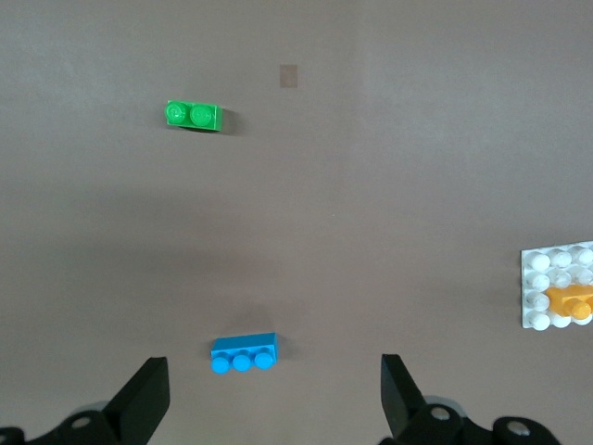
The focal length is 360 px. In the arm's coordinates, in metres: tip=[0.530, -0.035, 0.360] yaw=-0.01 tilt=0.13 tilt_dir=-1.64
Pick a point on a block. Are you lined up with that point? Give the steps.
Block: at (233, 352)
Where the gripper would land: (294, 213)
Gap right in the image ≈ -0.092 m
Gap up in the image ≈ -0.198 m
Image right, in the arm's axes = (cos(yaw), sin(yaw)) = (cos(-0.01), sin(-0.01)) = (1.000, -0.010)
Image up, in the arm's axes = (-sin(yaw), cos(yaw)) = (0.010, 1.000)
Move = gap right × image right + gap up × image up = -0.092 × (1.000, -0.010) + (-0.198) × (0.010, 1.000) = (-0.094, -0.197) m
Target = tip + move = (0.530, -0.035) + (-0.094, -0.197) = (0.436, -0.232) m
Distance to move = √((-0.094)² + (-0.197)²) = 0.218 m
Lined up (within 0.02 m)? 0.218 ≥ 0.02, so no
